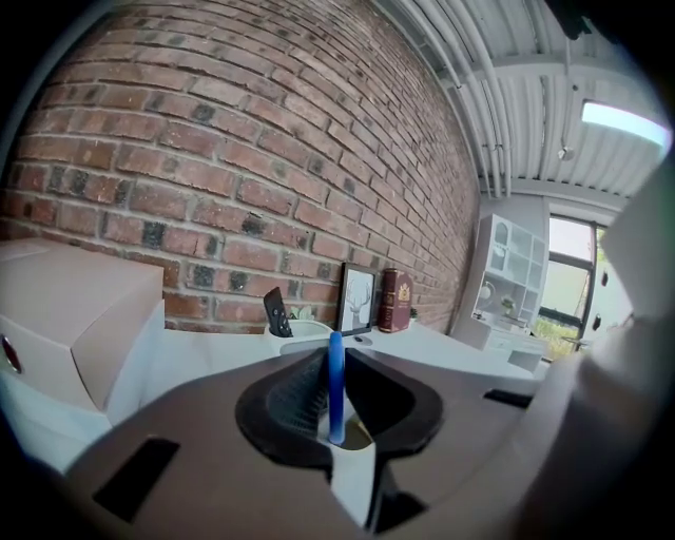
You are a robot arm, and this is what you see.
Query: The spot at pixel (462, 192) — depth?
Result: about 113.6 cm
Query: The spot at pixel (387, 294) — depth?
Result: about 54.4 cm
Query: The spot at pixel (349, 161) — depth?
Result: about 38.4 cm
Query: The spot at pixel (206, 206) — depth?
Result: about 22.4 cm
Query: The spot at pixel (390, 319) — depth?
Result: about 52.2 cm
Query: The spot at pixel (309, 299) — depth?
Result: about 40.2 cm
